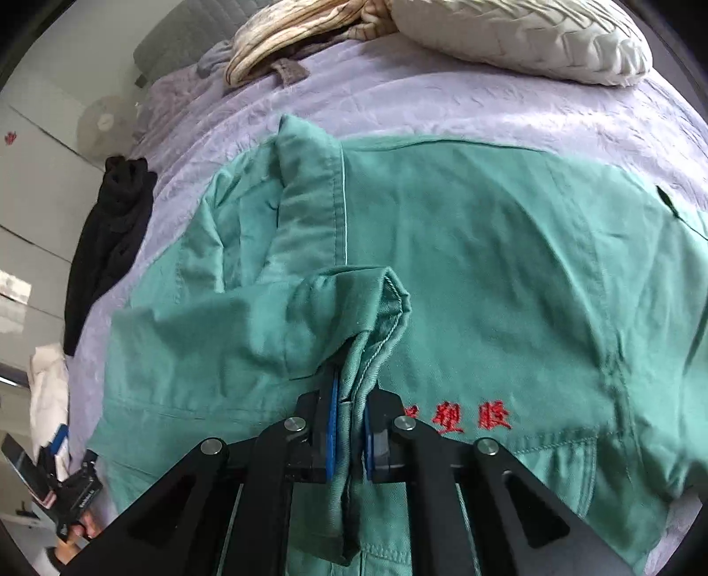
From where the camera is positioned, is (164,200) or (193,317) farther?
(164,200)

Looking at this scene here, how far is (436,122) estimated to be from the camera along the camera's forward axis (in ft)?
0.557

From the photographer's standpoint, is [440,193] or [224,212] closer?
[440,193]

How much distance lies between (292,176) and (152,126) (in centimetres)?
110.1

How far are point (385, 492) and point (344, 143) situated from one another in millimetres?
197

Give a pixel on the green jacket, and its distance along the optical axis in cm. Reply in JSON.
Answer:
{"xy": [486, 275], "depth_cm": 10.9}

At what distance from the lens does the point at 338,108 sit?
22.5 centimetres

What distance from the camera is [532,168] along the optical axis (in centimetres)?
10.7

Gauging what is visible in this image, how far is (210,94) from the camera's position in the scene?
0.462m

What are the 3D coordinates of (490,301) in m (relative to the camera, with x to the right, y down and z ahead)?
(0.061, 0.000, 0.106)

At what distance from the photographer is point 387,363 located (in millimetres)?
114

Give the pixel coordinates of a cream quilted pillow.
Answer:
(531, 40)

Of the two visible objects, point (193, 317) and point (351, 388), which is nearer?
point (351, 388)

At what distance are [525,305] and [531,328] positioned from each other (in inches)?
0.41

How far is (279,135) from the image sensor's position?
17.1cm

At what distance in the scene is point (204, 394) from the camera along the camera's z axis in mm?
158

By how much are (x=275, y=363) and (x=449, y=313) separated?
9.1cm

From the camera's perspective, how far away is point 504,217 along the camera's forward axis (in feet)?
0.357

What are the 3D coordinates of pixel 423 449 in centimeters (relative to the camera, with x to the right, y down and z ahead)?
(2.0, 4.1, 6.5)
